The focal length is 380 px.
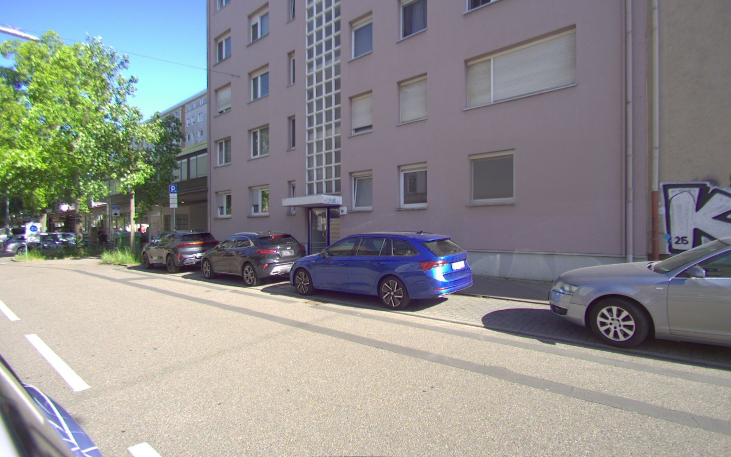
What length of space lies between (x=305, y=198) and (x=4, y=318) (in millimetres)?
8983

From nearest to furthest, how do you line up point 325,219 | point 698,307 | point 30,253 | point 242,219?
1. point 698,307
2. point 325,219
3. point 242,219
4. point 30,253

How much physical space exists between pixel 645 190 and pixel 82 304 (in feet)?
40.4

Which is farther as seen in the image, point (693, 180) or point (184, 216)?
point (184, 216)

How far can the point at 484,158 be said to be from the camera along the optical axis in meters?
10.9

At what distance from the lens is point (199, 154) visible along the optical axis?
1060 inches

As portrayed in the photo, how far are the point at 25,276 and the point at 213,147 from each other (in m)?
10.2

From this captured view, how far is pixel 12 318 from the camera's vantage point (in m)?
6.73

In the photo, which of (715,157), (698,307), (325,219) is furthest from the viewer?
(325,219)

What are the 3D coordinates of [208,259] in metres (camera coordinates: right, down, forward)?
(-5.01, 1.04, 12.54)

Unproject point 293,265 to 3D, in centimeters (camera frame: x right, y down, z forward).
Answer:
(-162, 91, 935)

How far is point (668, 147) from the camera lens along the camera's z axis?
8.04 metres

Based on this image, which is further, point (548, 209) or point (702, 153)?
point (548, 209)

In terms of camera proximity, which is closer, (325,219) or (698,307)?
(698,307)

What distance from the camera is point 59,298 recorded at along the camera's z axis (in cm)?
896

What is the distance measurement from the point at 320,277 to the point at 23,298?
713 centimetres

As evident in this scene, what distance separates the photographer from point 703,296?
4420 mm

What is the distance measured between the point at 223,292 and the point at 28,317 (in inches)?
152

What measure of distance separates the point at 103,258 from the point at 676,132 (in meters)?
27.1

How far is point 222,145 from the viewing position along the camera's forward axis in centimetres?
2068

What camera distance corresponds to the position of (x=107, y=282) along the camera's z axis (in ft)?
39.7

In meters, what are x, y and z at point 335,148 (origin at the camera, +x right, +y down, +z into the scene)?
(-0.94, -2.97, 14.85)

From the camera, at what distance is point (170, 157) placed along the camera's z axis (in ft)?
70.6
